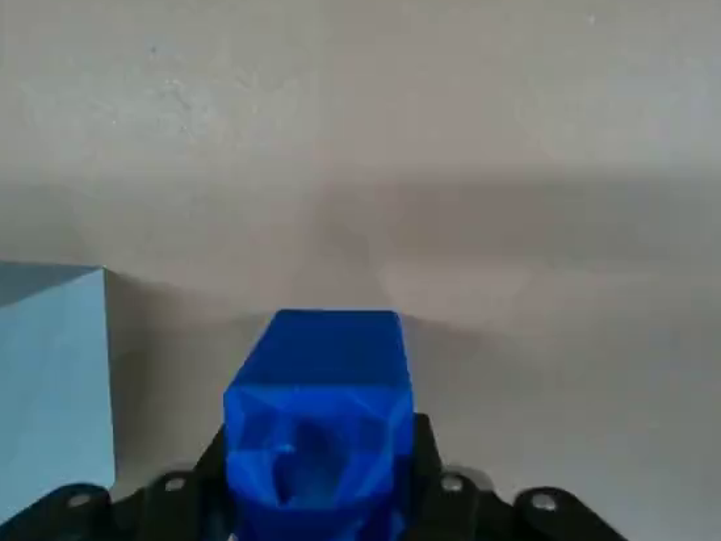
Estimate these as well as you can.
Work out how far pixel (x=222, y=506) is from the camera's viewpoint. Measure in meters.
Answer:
Roughly 0.120 m
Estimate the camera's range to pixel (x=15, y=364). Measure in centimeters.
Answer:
Roughly 14.2 cm
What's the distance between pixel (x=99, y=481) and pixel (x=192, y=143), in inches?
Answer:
Roughly 5.1 in
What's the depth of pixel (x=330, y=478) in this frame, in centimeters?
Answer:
Roughly 11.2 cm
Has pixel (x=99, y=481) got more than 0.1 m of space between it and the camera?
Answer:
Yes
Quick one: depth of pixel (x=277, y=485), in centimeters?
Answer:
Roughly 11.1 cm
